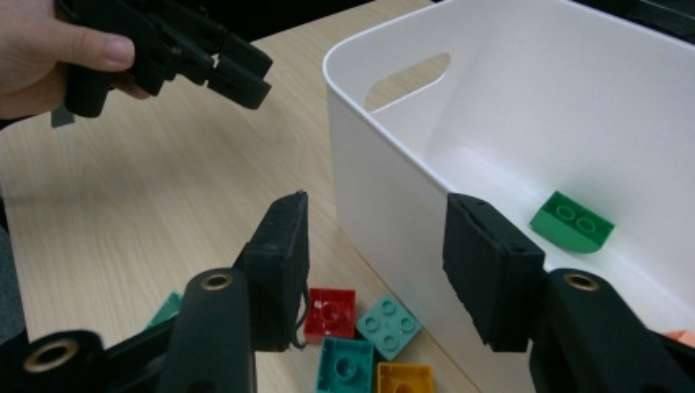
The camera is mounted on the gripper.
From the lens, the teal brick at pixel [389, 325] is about 22.8 centimetres away.
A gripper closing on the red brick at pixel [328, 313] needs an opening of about 3.1 centimetres.
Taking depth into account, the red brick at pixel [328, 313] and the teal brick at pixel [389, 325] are 4.0 centimetres apart.
